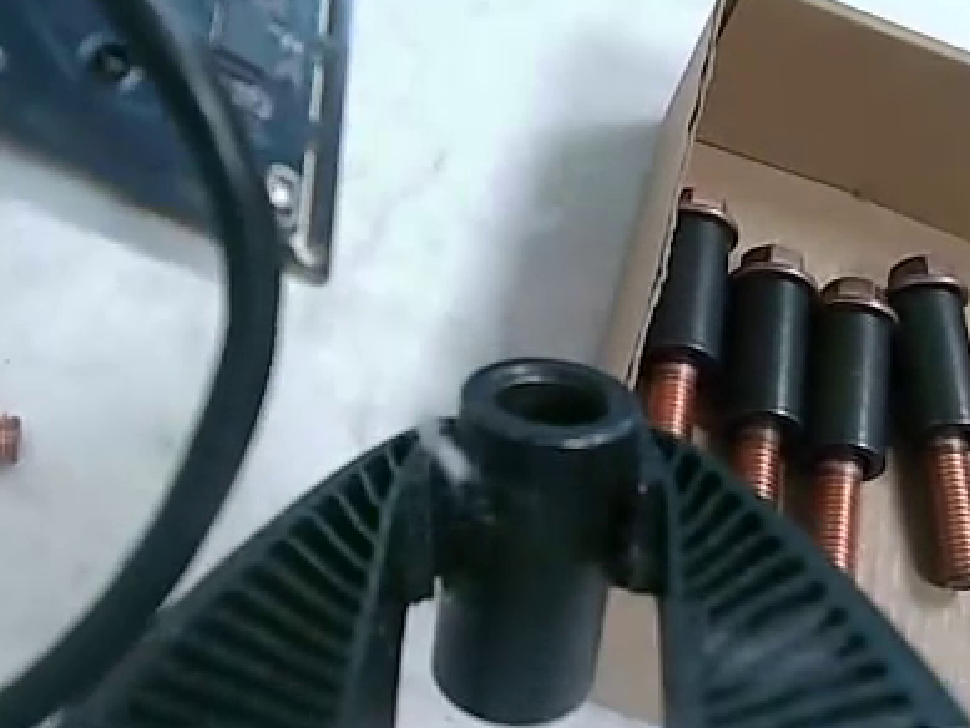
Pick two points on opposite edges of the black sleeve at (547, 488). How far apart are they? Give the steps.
True span ≈ 4.3 cm
Endpoints: (543, 722), (550, 360)
Span in pixels = √((550 - 543)² + (722 - 360)²) = 362 px
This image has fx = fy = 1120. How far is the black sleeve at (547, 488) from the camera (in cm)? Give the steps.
Depth = focal length × true span / span in pixels = 1120 × 4.3 / 362 = 13.3 cm
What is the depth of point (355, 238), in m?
0.241
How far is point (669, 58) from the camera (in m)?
0.298
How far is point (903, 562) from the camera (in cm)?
23.0
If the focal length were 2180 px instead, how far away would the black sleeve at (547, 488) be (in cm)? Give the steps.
Depth = focal length × true span / span in pixels = 2180 × 4.3 / 362 = 25.9 cm
